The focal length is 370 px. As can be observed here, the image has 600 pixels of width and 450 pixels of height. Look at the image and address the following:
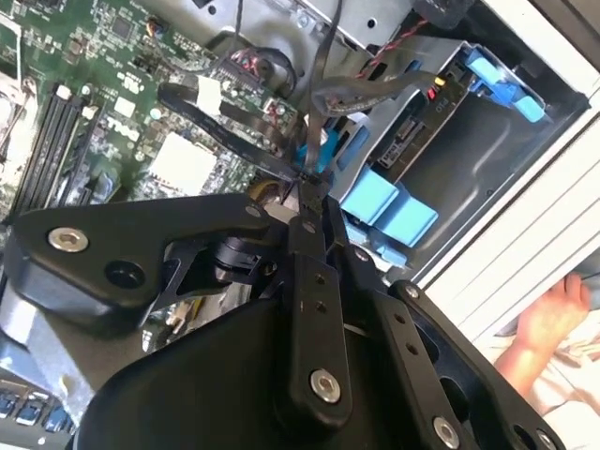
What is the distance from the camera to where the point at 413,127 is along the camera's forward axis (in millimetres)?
188

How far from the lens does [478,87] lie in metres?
0.20

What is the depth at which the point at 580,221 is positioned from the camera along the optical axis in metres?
0.41

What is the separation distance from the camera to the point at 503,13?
149 millimetres

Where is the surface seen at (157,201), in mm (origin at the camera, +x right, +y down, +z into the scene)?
(-35, -6, 92)

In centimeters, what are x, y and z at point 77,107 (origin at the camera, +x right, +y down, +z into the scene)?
(-16.8, -8.8, 27.7)

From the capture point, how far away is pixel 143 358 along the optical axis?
0.06 metres

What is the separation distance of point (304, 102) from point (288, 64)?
37 millimetres

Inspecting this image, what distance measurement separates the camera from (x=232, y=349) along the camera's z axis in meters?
0.07

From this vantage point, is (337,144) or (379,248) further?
(337,144)

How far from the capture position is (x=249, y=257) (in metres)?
0.11

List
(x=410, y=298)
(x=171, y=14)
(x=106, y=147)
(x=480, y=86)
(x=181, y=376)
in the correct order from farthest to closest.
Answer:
(x=106, y=147)
(x=171, y=14)
(x=480, y=86)
(x=410, y=298)
(x=181, y=376)

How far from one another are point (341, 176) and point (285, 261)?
0.415 feet

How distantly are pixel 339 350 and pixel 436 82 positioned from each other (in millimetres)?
147

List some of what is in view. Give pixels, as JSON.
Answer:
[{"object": "white tag", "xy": [207, 93]}]

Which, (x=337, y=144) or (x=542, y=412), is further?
(x=542, y=412)

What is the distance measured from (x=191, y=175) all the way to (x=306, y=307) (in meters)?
0.27

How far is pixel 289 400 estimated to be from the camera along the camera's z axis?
0.06 meters
